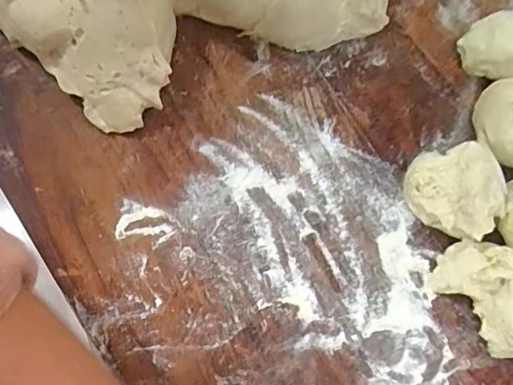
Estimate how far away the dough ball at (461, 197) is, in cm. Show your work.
Edge pixels: (402, 190), (507, 190)
Real span ≈ 8.3 cm
Apparent span = 507 − 402 = 105 px
Focal length ≈ 500 px
Depth = focal length × real span ÷ apparent span = 500 × 8.3 ÷ 105 = 39.5 cm
